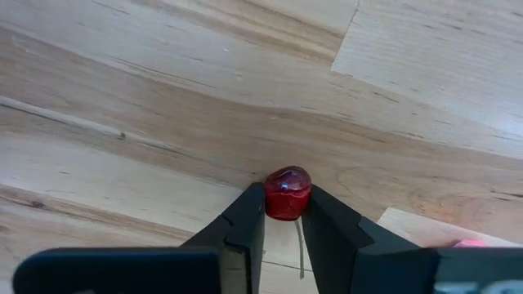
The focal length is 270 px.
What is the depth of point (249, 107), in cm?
9.4
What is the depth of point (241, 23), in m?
0.081
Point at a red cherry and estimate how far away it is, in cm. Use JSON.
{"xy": [288, 184], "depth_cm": 9.2}
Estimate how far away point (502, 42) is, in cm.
8.0
